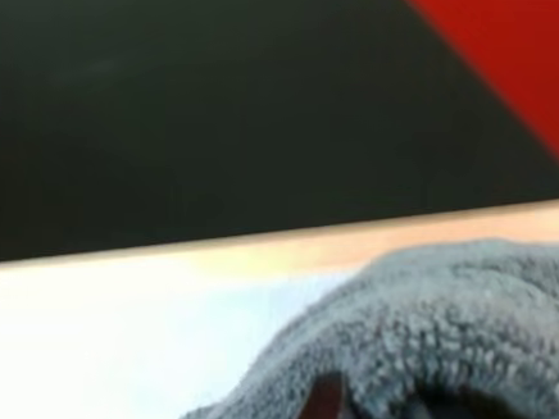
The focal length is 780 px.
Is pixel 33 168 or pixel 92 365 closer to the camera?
pixel 92 365

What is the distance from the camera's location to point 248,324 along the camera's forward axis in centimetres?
55.8

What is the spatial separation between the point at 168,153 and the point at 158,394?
0.251 m

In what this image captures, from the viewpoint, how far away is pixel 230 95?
683 millimetres

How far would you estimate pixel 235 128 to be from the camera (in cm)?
69.7

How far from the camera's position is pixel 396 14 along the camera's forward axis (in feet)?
2.076

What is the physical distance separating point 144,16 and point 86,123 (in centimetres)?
12.1

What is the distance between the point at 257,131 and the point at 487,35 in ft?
0.690

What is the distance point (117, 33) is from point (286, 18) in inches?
5.40

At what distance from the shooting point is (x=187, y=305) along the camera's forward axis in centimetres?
59.2

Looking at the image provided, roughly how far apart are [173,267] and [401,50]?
0.255m

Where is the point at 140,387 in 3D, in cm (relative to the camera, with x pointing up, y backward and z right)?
(-12.7, -56.1, -9.9)

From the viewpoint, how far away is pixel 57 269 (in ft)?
2.210

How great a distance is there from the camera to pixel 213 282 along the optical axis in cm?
59.7

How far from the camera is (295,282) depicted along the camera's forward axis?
22.26 inches

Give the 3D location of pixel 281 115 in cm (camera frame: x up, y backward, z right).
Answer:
(8.1, -68.7, 0.2)

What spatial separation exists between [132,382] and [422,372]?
19.29 inches

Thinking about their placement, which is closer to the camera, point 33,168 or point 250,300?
point 250,300

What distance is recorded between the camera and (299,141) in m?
0.701

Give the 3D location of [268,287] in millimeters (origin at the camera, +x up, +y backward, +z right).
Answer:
(-57, -572, -8)
